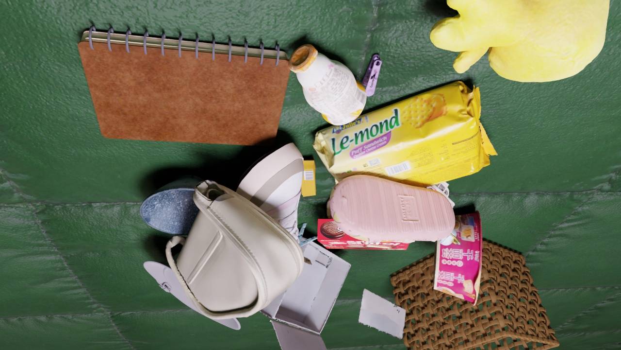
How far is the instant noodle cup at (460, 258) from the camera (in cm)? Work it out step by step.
Endpoints: (477, 211), (472, 304)
Physical span ≈ 17.8 cm
Span in the image = √((477 − 472)² + (304 − 211)²) = 93 px
Focal length ≈ 450 px
Distance from the camera = focal length × physical span ÷ span in the image = 450 × 17.8 ÷ 93 = 86.1 cm
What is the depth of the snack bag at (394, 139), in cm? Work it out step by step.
Endpoints: (315, 152), (480, 97)
Physical span ≈ 25.1 cm
Span in the image = √((480 − 315)² + (152 − 97)²) = 174 px
Distance from the camera = focal length × physical span ÷ span in the image = 450 × 25.1 ÷ 174 = 64.9 cm
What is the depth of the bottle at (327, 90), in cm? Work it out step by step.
Endpoints: (292, 53), (359, 114)
Physical span ≈ 10.7 cm
Span in the image = √((359 − 292)² + (114 − 53)²) = 91 px
Distance from the camera = focal length × physical span ÷ span in the image = 450 × 10.7 ÷ 91 = 52.9 cm
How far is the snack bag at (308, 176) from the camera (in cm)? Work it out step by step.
Endpoints: (308, 160), (308, 196)
Physical span ≈ 5.8 cm
Span in the image = 196 − 160 = 36 px
Distance from the camera = focal length × physical span ÷ span in the image = 450 × 5.8 ÷ 36 = 72.5 cm
